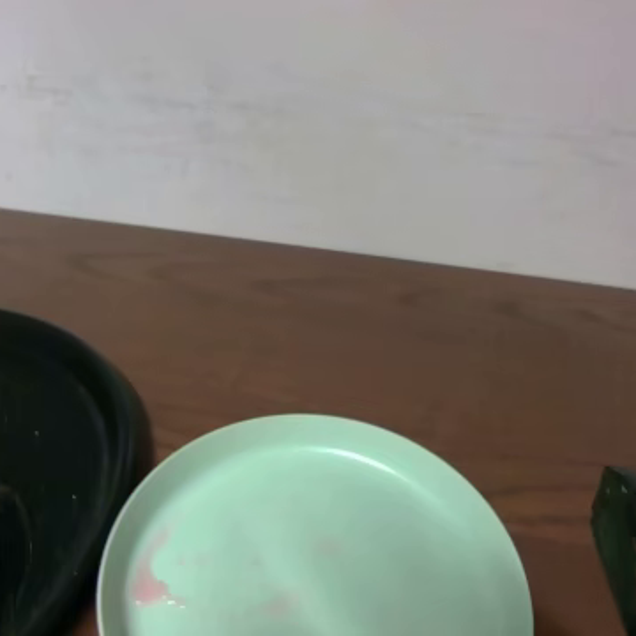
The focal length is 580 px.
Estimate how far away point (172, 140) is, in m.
0.600
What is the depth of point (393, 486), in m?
0.312
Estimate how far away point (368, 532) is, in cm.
29.1
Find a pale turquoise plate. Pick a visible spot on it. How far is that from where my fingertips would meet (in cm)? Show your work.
Where the fingertips would meet: at (292, 526), depth ≈ 9.5 cm
Pale turquoise plate: at (304, 529), depth ≈ 29.1 cm
Forward = object depth − fingertip depth = 29.1 − 9.5 = 19.6 cm
Right of the fingertips ≈ 0.6 cm
Down from the fingertips ≈ 7.4 cm
Total distance = √(forward² + right² + down²) = √(19.6² + 0.6² + 7.4²) = 21.0 cm
